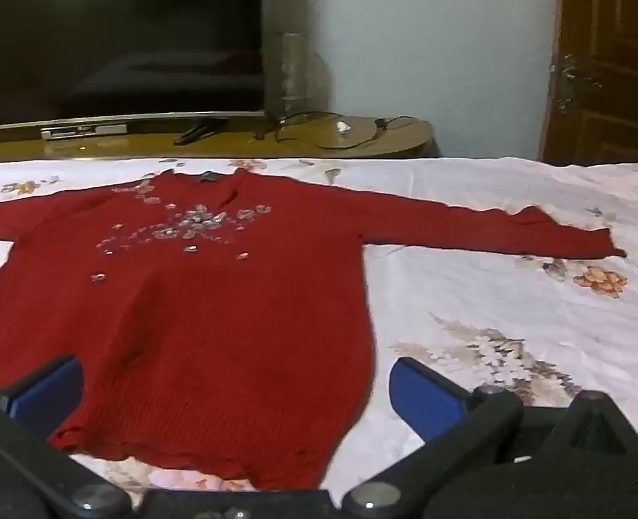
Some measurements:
Check whether the dark television located at 84,7 lies at a greater depth than the red sweater located at 187,300. Yes or no?
yes
Can you measure the low wooden cabinet located at 137,145 to the dark television located at 84,7? Give it in cm.
41.9
Which is further into the scene, the low wooden cabinet located at 137,145 or the bed located at 599,365?
low wooden cabinet
Work out how far pixel 481,0 is from the camera's viewpoint. Give it in cm.
127.4
Distance between the bed located at 599,365 and the red sweater located at 187,300 please
Give it in cm.
42.3
Let me know whether pixel 297,456 is farther from the camera than 17 centimetres. Yes or no?
yes
Let me know the depth of pixel 631,132. Give it in cm.
132.3
depth from camera for pixel 531,319
Give it in cm.
46.4
